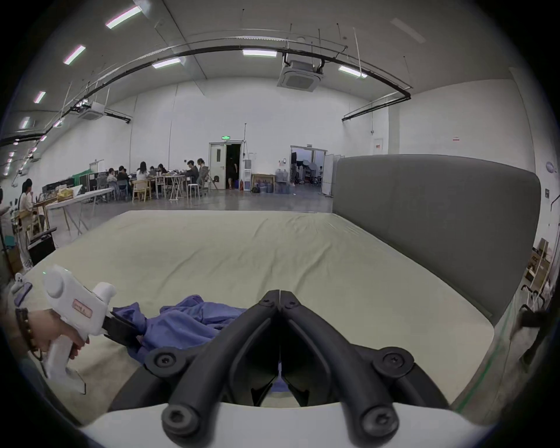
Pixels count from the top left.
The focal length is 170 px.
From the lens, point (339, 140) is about 275.4 in away.
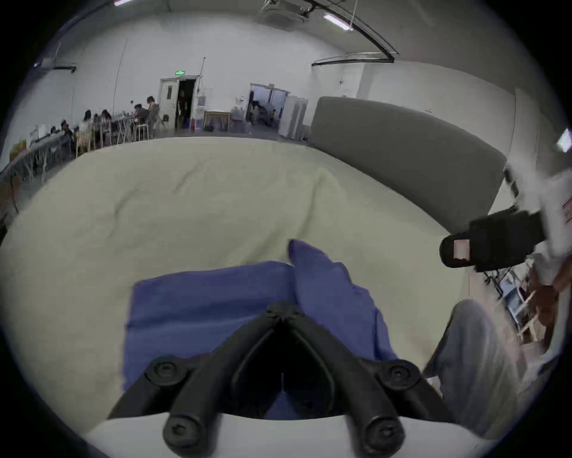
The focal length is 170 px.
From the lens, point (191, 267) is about 7.2 in away.
